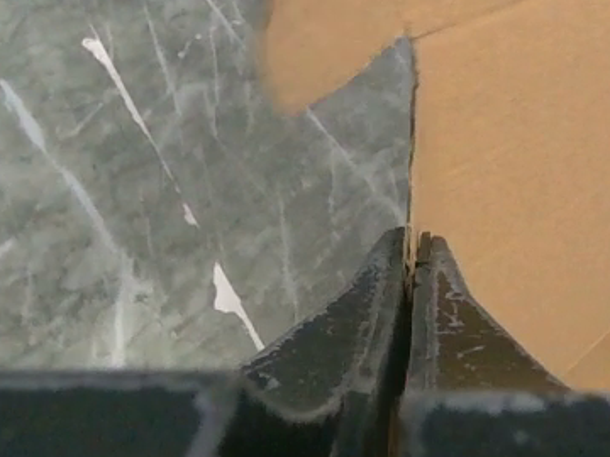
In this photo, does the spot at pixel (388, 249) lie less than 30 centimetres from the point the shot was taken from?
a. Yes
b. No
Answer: a
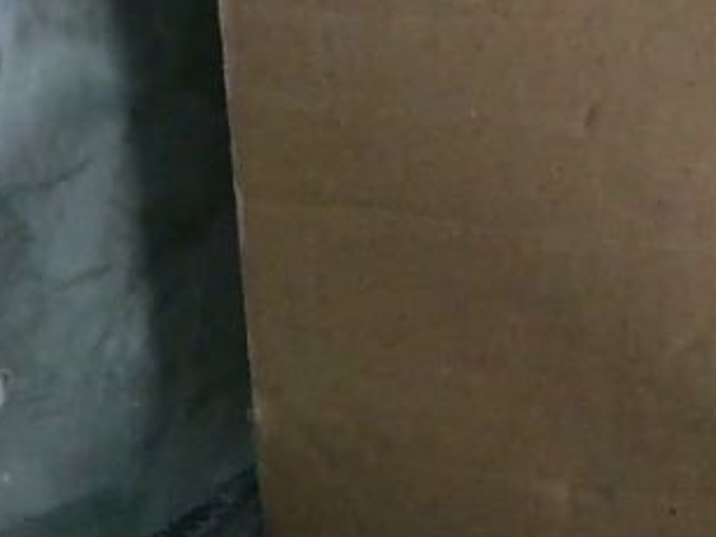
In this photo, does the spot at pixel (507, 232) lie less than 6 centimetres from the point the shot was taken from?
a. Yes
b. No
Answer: b
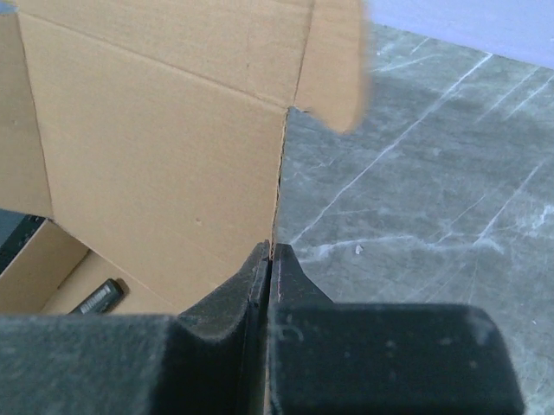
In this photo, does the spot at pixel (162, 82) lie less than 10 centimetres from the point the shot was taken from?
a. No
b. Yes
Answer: a
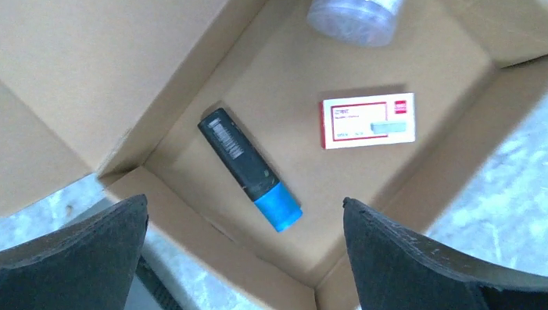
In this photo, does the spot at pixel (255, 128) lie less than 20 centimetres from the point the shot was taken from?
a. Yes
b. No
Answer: b
